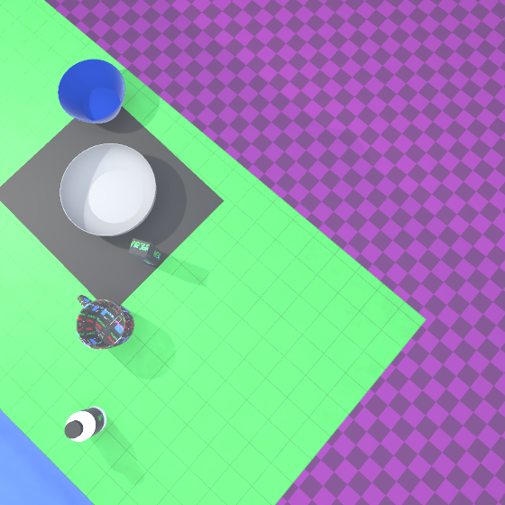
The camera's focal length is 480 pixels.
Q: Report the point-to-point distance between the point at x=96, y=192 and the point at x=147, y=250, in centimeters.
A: 22.8
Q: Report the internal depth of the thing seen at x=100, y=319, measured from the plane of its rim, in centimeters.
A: 8.5
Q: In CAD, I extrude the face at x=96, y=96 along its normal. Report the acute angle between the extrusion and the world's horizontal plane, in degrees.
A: 90
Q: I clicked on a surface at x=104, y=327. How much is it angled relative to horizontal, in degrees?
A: 0
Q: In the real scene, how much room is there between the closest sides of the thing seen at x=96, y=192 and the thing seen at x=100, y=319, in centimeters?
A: 12.5
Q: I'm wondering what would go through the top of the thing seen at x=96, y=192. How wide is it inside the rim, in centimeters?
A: 19.8
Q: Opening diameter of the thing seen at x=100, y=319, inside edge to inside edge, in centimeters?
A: 9.0
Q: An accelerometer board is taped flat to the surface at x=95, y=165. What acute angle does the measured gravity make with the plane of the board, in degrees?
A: 48
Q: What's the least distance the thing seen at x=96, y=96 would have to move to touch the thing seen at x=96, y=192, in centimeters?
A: 5.1
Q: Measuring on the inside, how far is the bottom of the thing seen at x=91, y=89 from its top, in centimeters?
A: 6.7
